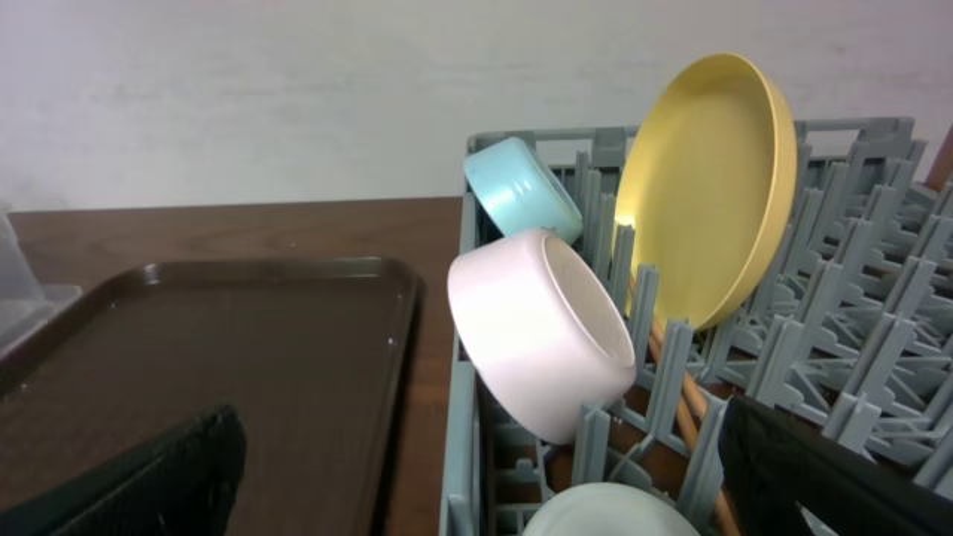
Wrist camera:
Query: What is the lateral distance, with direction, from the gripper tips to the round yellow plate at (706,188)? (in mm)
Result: Something like 158 mm to the right.
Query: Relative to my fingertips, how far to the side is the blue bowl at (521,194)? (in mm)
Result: It comes to 36 mm to the right.
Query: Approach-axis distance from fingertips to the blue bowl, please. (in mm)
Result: Around 282 mm to go.
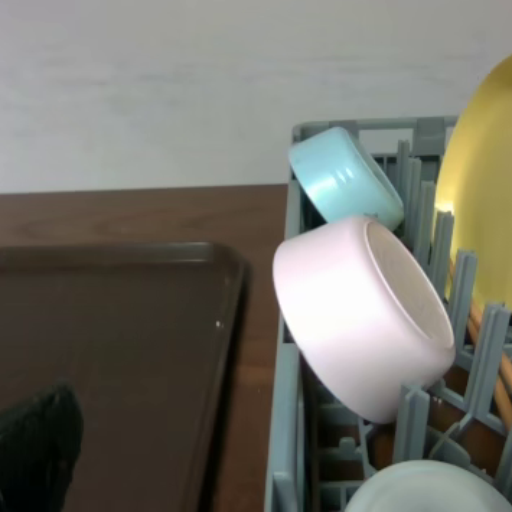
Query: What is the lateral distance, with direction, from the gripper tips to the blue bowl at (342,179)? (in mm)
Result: Something like 30 mm to the right.
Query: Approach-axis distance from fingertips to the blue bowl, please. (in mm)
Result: Around 284 mm to go.
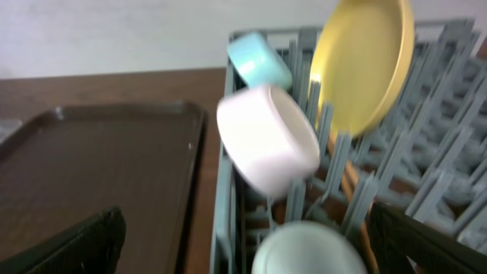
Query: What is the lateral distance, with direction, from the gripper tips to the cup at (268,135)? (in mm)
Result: Something like 22 mm to the right.
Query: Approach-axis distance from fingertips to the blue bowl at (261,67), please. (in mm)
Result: Around 273 mm to go.
